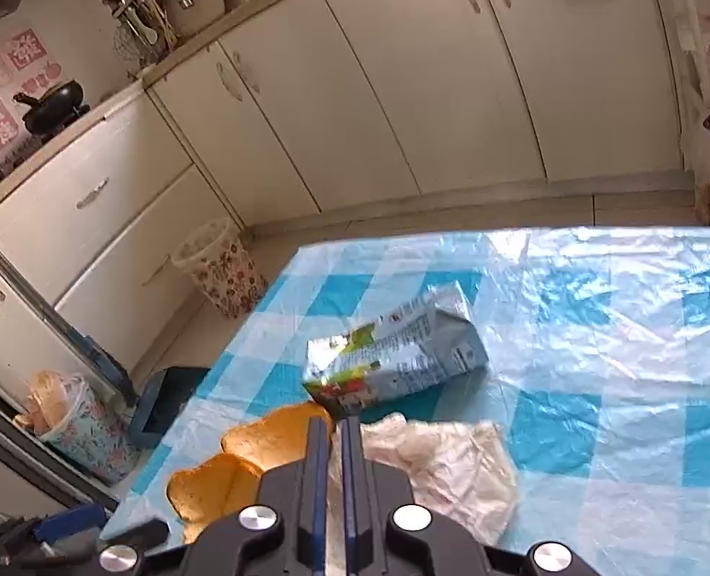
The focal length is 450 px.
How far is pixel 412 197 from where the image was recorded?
1.268 metres

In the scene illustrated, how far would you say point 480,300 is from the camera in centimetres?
34.1

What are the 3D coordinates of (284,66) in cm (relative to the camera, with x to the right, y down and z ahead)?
(-18.5, -60.6, 109.5)

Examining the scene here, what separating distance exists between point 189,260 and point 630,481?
47.09 inches

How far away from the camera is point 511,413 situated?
0.256 metres

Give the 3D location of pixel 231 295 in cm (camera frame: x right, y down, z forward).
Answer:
(-36.6, 1.9, 128.7)

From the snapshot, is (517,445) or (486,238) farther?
(486,238)

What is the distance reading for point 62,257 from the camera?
1.069 meters

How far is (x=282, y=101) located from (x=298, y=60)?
14.7 cm

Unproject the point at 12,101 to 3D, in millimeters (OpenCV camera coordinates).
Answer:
(-1363, -798, 1288)

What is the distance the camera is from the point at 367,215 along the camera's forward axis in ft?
4.560

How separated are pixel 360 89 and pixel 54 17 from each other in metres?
1.534

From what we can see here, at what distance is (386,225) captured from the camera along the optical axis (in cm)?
134.5

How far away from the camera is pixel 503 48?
0.841m

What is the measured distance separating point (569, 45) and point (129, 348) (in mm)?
1433

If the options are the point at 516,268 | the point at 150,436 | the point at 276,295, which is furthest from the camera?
the point at 150,436

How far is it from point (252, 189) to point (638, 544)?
149.4 cm

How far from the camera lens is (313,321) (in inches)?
16.29

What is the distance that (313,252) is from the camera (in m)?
0.508

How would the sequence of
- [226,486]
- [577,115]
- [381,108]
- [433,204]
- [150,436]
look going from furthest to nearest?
[433,204] → [381,108] → [150,436] → [577,115] → [226,486]

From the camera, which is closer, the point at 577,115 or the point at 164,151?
the point at 577,115

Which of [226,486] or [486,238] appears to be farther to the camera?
[486,238]

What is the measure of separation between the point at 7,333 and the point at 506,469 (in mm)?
1208
